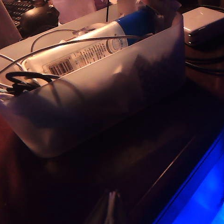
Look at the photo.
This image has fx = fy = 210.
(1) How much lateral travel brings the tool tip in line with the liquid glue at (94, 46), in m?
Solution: Left: 0.037 m
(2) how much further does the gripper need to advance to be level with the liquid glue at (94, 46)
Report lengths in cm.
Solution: 17.9 cm
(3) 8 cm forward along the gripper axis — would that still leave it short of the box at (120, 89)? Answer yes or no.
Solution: Yes
